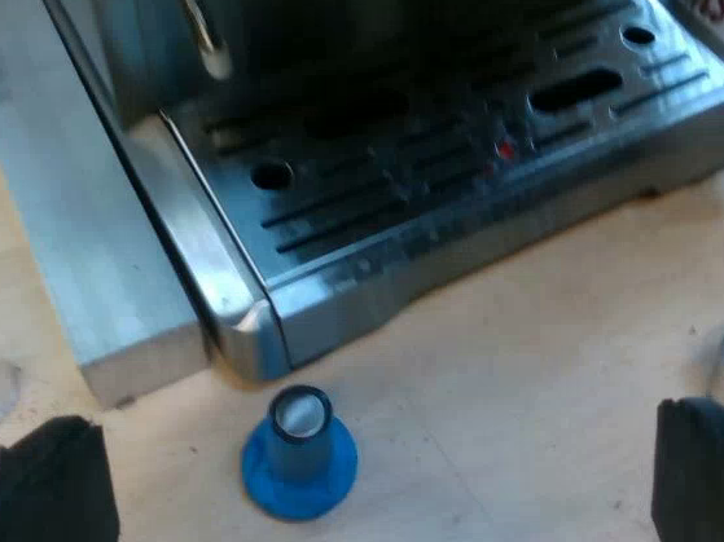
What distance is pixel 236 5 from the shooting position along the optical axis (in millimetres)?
349

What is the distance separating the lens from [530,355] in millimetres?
384

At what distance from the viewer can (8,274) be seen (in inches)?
15.14

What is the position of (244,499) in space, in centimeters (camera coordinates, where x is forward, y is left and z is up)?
(33.6, 5.1, -9.9)

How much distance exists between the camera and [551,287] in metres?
0.406

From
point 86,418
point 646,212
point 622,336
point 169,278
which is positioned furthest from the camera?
point 646,212

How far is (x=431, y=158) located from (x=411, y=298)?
0.071 m

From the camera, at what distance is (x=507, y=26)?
424 millimetres

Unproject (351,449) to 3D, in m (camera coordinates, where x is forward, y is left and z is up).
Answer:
(0.339, 0.004, -0.078)

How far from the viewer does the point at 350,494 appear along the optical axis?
0.341 meters

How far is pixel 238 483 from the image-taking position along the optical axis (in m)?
0.339

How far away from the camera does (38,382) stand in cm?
35.6

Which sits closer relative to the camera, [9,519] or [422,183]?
[9,519]

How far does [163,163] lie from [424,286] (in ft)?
0.436

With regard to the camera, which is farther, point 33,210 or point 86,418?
point 33,210

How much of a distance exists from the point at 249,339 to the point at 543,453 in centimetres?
14.4

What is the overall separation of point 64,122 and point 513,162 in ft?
0.698

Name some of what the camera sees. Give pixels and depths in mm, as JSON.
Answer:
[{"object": "blue tamper", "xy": [299, 461], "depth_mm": 297}, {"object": "slotted drip tray", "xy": [457, 157], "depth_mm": 374}, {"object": "espresso machine", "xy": [231, 254], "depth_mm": 336}, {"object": "worktop", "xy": [522, 390], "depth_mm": 374}]
